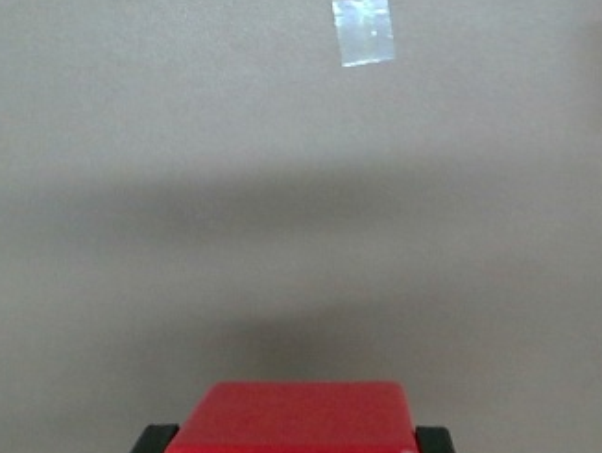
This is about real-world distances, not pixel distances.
**Question:** How far would I have to move to get from the spot at pixel (198, 34) to the spot at pixel (37, 134) in a straight line?
**Answer:** 0.082 metres

**Question:** 0.1 metres — is the spot at pixel (37, 134) closer than that to the camera?
**Answer:** No.

**Question:** How far is it from the spot at pixel (309, 8) over to the spot at pixel (17, 13)?
**Answer:** 0.124 metres

**Question:** Kindly provide the distance between the spot at pixel (473, 317) and the spot at pixel (292, 341).
**Answer:** They're about 0.085 metres apart.

**Question:** How much distance separates the camera from the spot at pixel (95, 244)?
**Answer:** Estimated at 0.325 metres.

